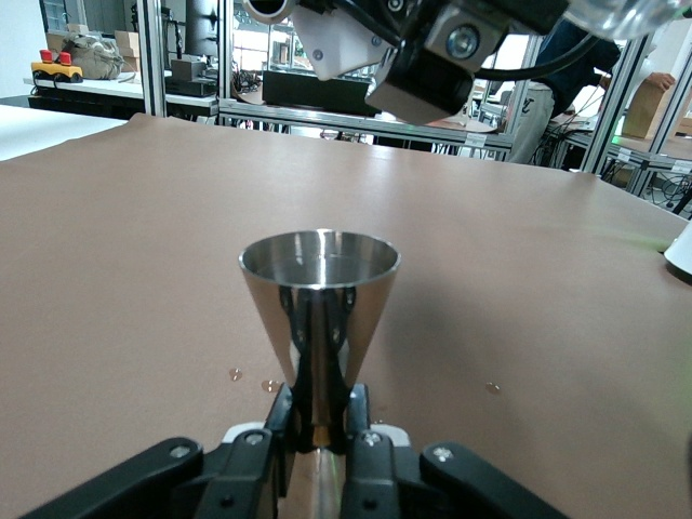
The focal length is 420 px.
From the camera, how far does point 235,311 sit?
0.345 meters

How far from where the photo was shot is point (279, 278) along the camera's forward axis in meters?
0.138

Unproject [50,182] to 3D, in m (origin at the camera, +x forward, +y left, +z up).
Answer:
(0.565, 0.407, 0.112)

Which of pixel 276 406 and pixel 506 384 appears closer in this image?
pixel 276 406

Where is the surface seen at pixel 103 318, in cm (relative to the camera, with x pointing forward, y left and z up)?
(31.5, 18.7, -4.1)

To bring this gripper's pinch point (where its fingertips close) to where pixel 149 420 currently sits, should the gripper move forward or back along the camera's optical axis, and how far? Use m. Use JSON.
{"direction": "forward", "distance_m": 0.073}

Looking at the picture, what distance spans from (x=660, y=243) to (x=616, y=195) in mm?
326

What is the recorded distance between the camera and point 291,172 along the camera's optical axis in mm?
763

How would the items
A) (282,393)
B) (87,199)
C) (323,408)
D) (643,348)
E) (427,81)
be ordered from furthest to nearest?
1. (87,199)
2. (643,348)
3. (427,81)
4. (282,393)
5. (323,408)

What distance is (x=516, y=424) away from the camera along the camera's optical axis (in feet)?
0.885

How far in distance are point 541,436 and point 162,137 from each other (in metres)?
0.905

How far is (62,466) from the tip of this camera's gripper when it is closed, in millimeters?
143

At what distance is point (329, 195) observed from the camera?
2.194 ft

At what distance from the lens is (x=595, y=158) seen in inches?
44.35

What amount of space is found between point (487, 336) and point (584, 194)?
0.708 meters

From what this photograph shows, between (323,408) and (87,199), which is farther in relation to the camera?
(87,199)

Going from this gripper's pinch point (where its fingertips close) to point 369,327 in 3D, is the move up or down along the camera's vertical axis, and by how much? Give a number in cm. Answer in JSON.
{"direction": "up", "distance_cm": 4.5}

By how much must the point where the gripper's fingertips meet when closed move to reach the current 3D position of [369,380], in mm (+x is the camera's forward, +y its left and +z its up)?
(127, -24, -18)

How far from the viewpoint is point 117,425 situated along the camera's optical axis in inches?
9.10

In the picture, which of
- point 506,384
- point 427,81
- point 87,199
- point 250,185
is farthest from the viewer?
point 250,185

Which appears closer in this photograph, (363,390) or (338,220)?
(363,390)

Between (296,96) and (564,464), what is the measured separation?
1639mm

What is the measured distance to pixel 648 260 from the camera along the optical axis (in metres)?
0.581

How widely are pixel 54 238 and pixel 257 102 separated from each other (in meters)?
1.402

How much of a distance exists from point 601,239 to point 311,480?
2.087 feet

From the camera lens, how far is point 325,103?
166.9 centimetres

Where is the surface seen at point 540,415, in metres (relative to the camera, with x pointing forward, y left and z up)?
(0.280, -0.128, -0.102)
